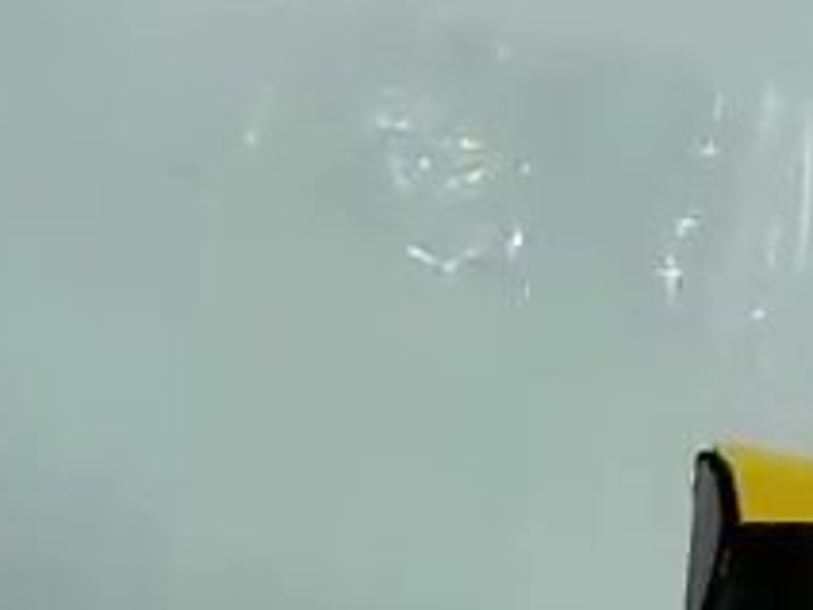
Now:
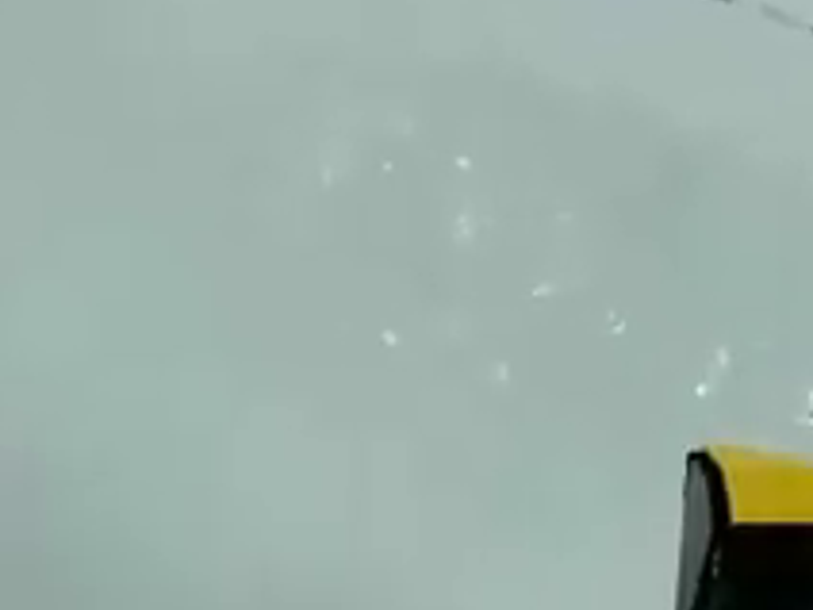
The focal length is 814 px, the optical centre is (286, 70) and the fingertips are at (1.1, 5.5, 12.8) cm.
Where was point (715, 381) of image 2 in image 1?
[650, 292]
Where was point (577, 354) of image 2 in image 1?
[514, 285]
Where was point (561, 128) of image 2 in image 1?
[474, 66]
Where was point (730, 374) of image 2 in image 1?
[665, 283]
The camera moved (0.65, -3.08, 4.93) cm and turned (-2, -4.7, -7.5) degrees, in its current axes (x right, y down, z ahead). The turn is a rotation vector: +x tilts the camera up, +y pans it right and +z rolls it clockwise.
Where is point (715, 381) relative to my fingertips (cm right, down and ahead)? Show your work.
Match in image 1: (650, 292)
Lens distortion: too large to triangulate
Depth by eye: about 22.5 cm
Right of the camera: about 14.0 cm
Down from the camera: about 10.2 cm
From the fingertips = (right, down, depth) - fingertips = (14.0, 10.2, 22.5) - (1.1, 5.5, 12.8) = (12.9, 4.7, 9.7) cm
Would the fingertips close on that exact spot? no
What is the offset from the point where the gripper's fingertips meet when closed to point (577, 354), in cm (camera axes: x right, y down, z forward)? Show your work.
Match in image 1: (514, 285)
Lens distortion: too large to triangulate
Depth by eye: about 24.0 cm
Right of the camera: about 9.4 cm
Down from the camera: about 9.2 cm
From the fingertips = (right, down, depth) - fingertips = (9.4, 9.2, 24.0) - (1.1, 5.5, 12.8) = (8.3, 3.7, 11.2) cm
Would the fingertips close on that exact spot? no
